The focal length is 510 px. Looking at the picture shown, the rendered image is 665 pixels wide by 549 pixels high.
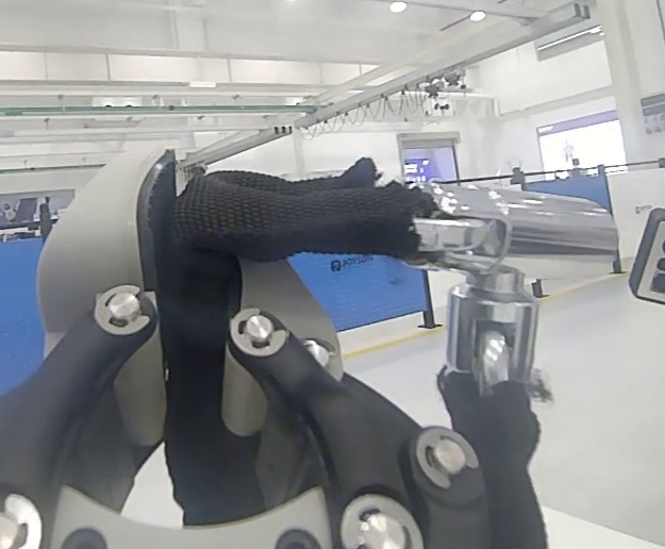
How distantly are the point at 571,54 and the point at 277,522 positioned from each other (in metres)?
6.766

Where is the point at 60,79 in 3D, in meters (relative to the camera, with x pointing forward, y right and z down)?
(4.766, -2.849, -2.068)

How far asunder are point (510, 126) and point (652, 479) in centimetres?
528.6

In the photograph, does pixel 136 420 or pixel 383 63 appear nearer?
pixel 136 420

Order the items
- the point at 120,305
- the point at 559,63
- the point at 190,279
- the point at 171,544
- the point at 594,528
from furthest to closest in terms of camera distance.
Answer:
the point at 559,63
the point at 594,528
the point at 190,279
the point at 120,305
the point at 171,544

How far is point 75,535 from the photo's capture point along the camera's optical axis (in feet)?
0.197

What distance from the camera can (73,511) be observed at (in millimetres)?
63

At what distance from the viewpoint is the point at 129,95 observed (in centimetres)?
518.5

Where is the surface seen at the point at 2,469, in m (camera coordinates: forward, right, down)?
(0.062, -0.043, 0.027)

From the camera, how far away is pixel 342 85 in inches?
241.62

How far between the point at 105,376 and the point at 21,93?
19.227ft

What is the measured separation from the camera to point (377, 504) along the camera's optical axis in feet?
0.232

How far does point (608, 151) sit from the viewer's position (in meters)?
5.698

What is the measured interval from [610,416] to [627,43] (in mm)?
3348

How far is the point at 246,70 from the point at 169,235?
6.104 metres

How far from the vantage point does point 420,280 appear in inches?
164.19

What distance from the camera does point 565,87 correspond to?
237.43 inches

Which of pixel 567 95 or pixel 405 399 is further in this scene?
pixel 567 95

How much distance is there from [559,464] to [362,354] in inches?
61.79

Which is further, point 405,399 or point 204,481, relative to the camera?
point 405,399

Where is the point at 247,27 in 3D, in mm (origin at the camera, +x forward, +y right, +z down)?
(5440, -894, -2786)

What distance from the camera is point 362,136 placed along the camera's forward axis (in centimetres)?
636.4

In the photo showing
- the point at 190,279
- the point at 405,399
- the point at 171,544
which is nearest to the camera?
the point at 171,544
